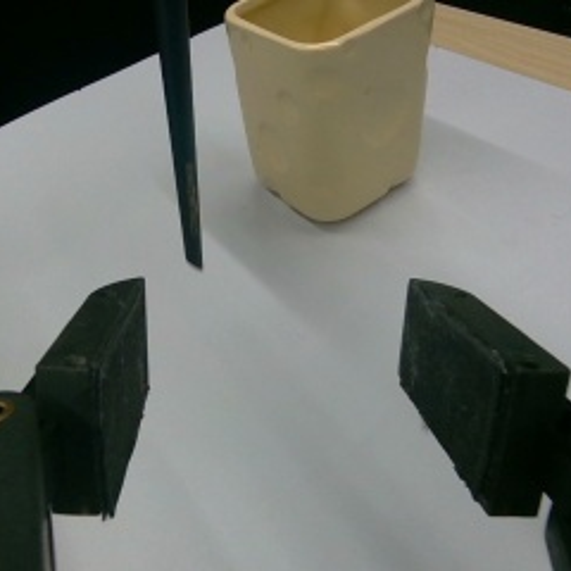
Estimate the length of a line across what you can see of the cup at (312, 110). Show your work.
Real size ≈ 9.4 cm
Edge pixels: (243, 110), (422, 110)
Size in pixels = 422 - 243 = 179 px
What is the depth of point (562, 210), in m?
0.275
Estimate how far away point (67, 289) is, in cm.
30.8
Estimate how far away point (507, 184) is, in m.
0.295
